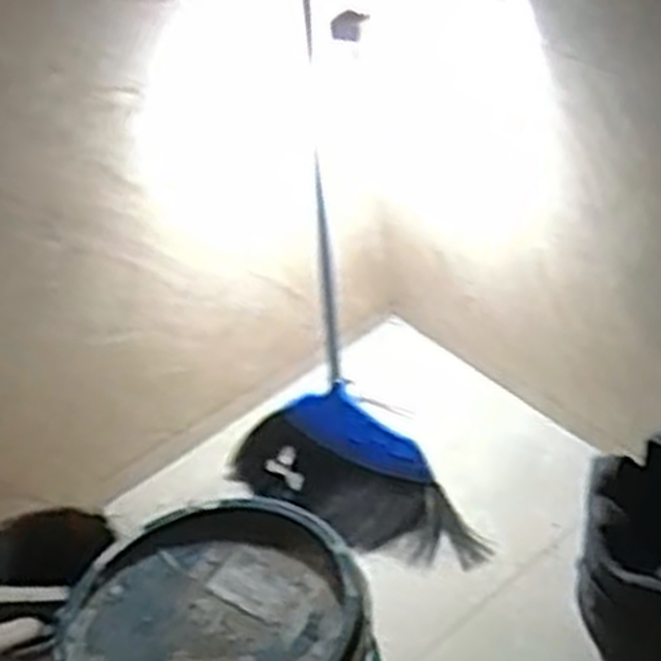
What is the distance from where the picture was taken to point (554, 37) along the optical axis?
1281 millimetres

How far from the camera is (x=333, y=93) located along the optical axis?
1.504m

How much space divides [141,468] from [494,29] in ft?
2.718

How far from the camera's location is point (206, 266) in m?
1.633

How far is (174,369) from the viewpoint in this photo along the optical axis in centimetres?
168.7

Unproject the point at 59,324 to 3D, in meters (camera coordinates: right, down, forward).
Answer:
(-0.372, -0.006, 1.581)

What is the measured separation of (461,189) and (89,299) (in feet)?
1.805

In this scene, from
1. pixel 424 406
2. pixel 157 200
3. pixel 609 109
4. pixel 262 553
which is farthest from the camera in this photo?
pixel 424 406

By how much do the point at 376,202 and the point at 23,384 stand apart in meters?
0.596

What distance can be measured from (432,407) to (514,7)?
27.16 inches

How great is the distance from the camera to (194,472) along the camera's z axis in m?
1.711

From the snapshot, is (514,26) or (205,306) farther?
(205,306)

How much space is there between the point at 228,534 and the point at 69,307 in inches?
21.19

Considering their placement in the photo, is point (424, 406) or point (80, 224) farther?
point (424, 406)

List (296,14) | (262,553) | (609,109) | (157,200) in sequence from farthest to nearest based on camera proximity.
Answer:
(157,200) → (296,14) → (609,109) → (262,553)

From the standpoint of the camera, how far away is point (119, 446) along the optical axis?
5.539 ft

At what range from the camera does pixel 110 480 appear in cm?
168.9

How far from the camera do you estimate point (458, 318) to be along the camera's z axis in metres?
1.734

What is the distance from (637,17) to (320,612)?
0.690 m

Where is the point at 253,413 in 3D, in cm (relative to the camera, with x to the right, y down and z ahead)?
(-11.7, 13.0, 170.9)

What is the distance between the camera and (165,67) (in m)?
1.467

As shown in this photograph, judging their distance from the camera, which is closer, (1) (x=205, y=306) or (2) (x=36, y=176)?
(2) (x=36, y=176)

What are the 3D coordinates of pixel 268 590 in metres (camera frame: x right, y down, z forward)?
(-0.062, 0.262, 1.101)
